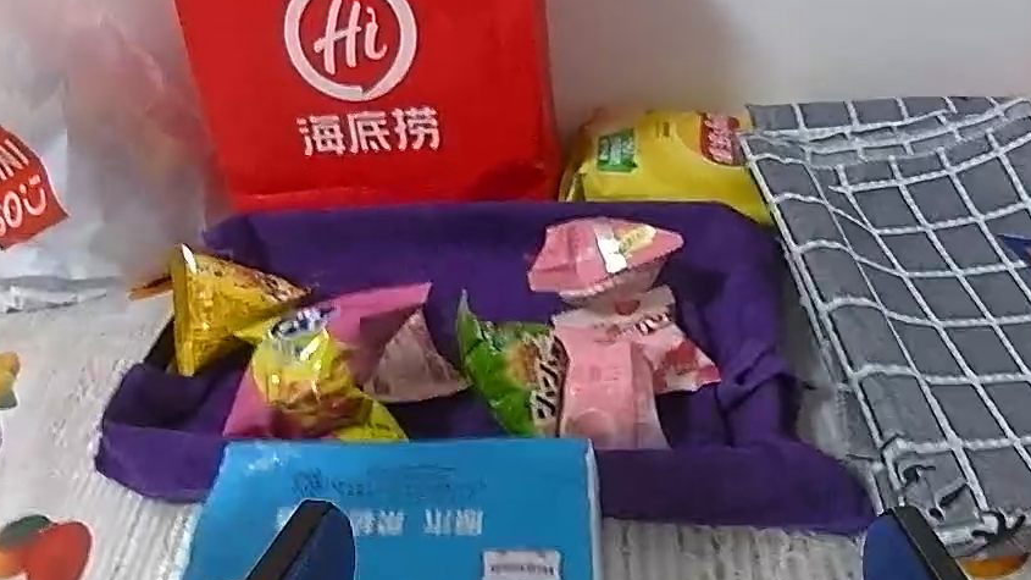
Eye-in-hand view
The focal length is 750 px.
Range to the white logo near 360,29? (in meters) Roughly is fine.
Somewhere near 0.40 meters.
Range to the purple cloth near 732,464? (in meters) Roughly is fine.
Somewhere near 0.30 meters.
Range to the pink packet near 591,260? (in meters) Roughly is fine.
Somewhere near 0.38 meters.
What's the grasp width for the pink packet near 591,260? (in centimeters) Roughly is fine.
My estimate is 4 centimeters.
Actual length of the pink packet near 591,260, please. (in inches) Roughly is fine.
Best guess, 3 inches.
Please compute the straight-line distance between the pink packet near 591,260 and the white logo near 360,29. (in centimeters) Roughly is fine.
That's roughly 19 centimeters.
